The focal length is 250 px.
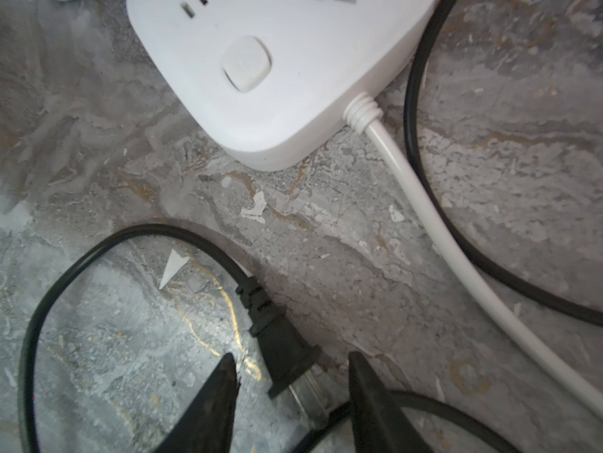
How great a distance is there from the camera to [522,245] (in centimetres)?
9.9

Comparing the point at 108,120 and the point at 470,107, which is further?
the point at 108,120

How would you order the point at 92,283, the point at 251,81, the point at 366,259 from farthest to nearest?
the point at 92,283 > the point at 366,259 > the point at 251,81

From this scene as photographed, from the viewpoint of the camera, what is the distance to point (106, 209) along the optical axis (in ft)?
0.425

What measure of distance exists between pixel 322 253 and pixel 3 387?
0.615ft

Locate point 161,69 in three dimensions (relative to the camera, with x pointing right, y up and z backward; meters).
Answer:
(-0.054, 0.056, -0.095)

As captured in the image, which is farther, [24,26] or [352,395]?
[24,26]

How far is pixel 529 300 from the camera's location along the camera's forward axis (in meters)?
0.098

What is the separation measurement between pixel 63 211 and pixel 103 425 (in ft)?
0.344

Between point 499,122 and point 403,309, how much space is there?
3.13 inches

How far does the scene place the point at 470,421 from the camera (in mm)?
98

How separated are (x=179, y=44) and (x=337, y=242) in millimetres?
94

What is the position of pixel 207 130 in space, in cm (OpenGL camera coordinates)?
(-3.4, 3.3, -9.1)

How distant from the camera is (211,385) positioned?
0.235ft

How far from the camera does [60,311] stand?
0.131 metres

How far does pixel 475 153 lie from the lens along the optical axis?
10.3 cm

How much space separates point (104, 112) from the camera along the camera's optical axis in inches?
5.23

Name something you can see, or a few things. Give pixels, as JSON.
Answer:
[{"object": "loose black plug", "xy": [280, 337]}]
